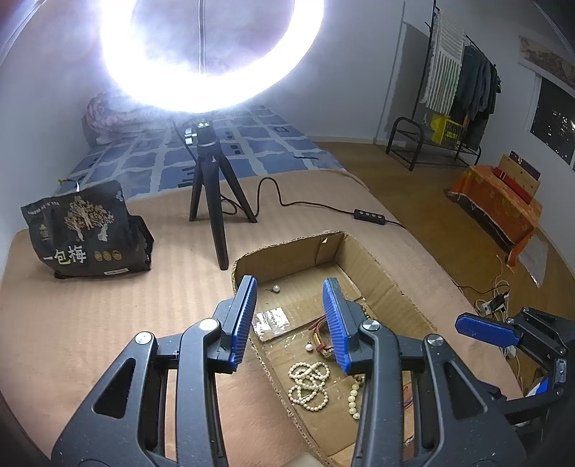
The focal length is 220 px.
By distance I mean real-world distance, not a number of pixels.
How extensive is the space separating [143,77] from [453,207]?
1678 mm

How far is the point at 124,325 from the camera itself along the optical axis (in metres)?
0.211

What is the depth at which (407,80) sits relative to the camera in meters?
1.520

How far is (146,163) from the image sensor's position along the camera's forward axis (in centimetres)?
56.6

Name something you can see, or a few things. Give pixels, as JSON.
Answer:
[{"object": "glaring ring light", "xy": [212, 54]}, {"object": "tan blanket", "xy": [90, 323]}, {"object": "dark printed bag", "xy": [88, 230]}]

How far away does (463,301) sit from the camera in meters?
0.295

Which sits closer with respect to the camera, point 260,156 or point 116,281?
point 116,281

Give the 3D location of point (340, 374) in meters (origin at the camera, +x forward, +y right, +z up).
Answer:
(0.205, 0.059, -0.166)

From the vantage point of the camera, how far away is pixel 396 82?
4.978ft

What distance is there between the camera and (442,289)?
0.314 meters

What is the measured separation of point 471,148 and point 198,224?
8.533 feet

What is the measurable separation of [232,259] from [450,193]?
5.319 ft

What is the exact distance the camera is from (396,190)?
126.1 cm

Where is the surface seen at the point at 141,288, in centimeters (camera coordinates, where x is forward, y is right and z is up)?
(26.0, -21.2, -8.9)

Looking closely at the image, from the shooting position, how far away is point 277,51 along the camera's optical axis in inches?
7.26

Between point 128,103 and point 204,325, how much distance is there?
1.041 m

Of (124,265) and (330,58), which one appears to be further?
(330,58)

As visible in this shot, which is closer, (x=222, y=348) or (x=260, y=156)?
(x=222, y=348)
